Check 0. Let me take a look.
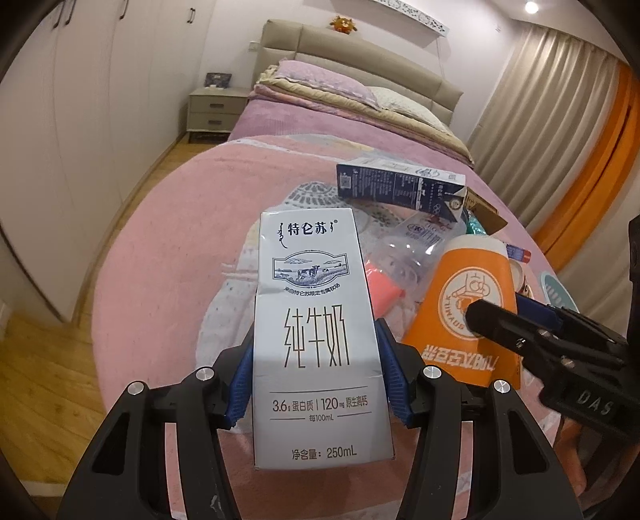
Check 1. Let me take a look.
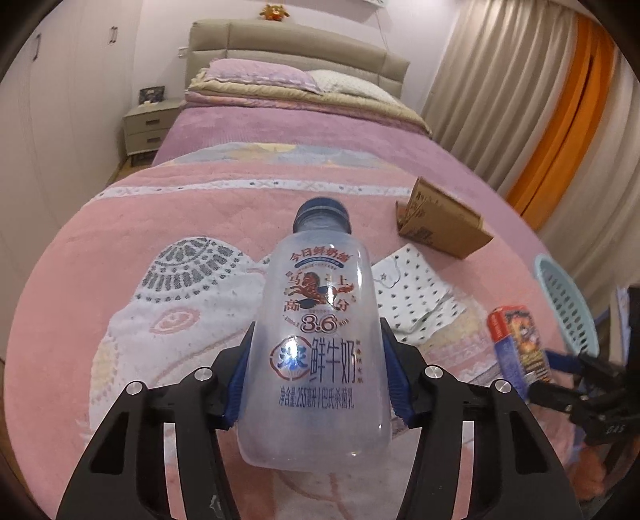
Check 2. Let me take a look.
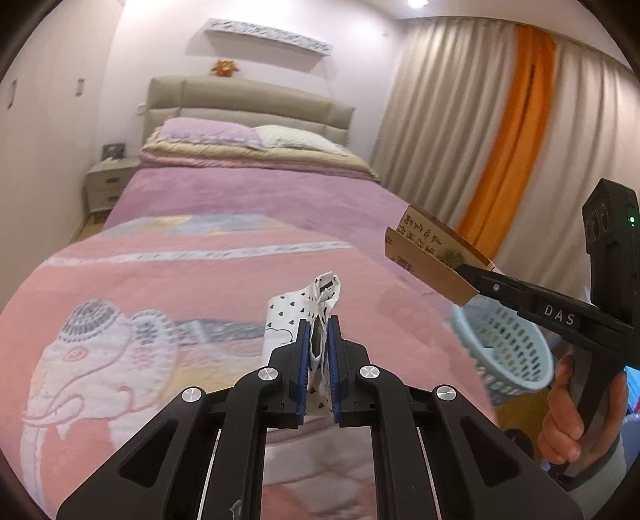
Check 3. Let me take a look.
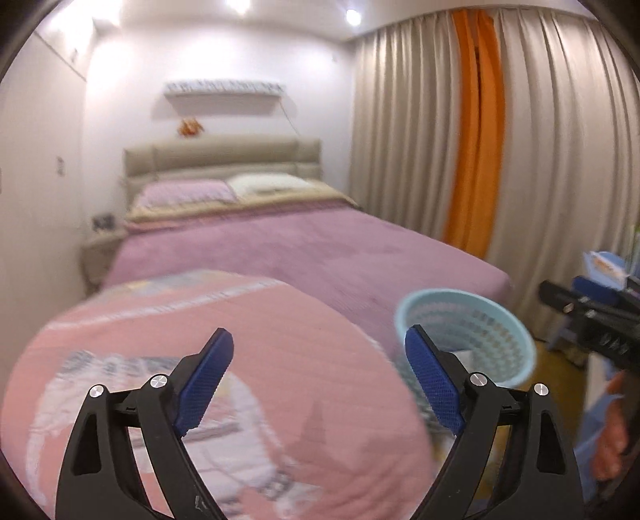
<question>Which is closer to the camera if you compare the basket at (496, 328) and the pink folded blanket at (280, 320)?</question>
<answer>the pink folded blanket</answer>
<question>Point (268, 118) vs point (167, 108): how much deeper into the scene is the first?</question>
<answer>about 55.2 cm</answer>
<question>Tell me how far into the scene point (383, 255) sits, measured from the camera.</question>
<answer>about 108.5 cm</answer>
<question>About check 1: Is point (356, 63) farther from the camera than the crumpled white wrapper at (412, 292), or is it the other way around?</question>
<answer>point (356, 63)</answer>
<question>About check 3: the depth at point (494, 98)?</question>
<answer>about 113.3 cm</answer>
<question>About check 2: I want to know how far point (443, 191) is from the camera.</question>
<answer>about 186.3 cm</answer>
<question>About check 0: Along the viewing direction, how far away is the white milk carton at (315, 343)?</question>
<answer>about 9.4 cm</answer>
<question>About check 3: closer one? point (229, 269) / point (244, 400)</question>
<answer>point (244, 400)</answer>
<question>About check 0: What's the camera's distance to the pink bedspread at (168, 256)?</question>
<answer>about 15.8 cm</answer>
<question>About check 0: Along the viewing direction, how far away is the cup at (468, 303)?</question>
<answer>about 12.0 cm</answer>
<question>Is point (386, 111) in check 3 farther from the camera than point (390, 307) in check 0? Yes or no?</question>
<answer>yes</answer>
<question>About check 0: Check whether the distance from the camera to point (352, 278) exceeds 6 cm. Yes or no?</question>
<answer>yes</answer>
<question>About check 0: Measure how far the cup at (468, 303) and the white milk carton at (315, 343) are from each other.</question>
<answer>about 9.0 cm</answer>
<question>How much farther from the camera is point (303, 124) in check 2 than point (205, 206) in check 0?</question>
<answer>172.9 cm</answer>
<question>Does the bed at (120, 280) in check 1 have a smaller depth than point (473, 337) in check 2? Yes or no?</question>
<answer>yes</answer>
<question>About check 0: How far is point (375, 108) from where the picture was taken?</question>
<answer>about 132.9 cm</answer>
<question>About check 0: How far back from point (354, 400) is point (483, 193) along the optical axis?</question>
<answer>about 114.2 cm</answer>
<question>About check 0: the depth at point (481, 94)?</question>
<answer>about 173.4 cm</answer>
